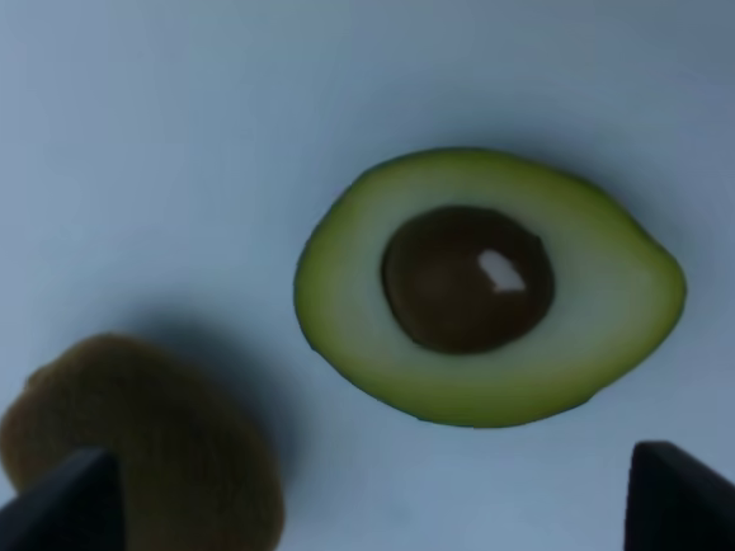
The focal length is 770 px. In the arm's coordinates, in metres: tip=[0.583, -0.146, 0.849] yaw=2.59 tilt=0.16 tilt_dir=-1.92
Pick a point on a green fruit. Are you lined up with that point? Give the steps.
Green fruit: at (476, 286)
Going straight down, the gripper lands at: (363, 325)
Error right in the picture ≈ 0.028 m
Error up in the picture ≈ 0.014 m
Picture right, in the arm's axes = (cos(yaw), sin(yaw)) = (cos(2.59), sin(2.59)) = (-0.852, 0.524)
Picture up, in the arm's axes = (-sin(yaw), cos(yaw)) = (-0.524, -0.852)
Move = error right × picture right + error up × picture up = 0.028 × (-0.852, 0.524) + 0.014 × (-0.524, -0.852) = (-0.031, 0.003) m
Target = tip + move = (0.583, -0.146) + (-0.031, 0.003) = (0.552, -0.143) m
Length of the move = √((-0.031)² + 0.003²) = 0.031 m
Lined up (within 0.02 m)? 0.031 ≥ 0.02, so no
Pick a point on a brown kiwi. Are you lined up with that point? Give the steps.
Brown kiwi: at (197, 466)
Going straight down, the gripper lands at: (363, 325)
Error right in the picture ≈ -0.044 m
Error up in the picture ≈ -0.038 m
Picture right, in the arm's axes = (cos(yaw), sin(yaw)) = (cos(2.59), sin(2.59)) = (-0.852, 0.524)
Picture up, in the arm's axes = (-sin(yaw), cos(yaw)) = (-0.524, -0.852)
Move = error right × picture right + error up × picture up = -0.044 × (-0.852, 0.524) + (-0.038) × (-0.524, -0.852) = (0.057, 0.009) m
Target = tip + move = (0.583, -0.146) + (0.057, 0.009) = (0.640, -0.137) m
Length of the move = √(0.057² + 0.009²) = 0.058 m
Lined up (within 0.02 m)? 0.058 ≥ 0.02, so no
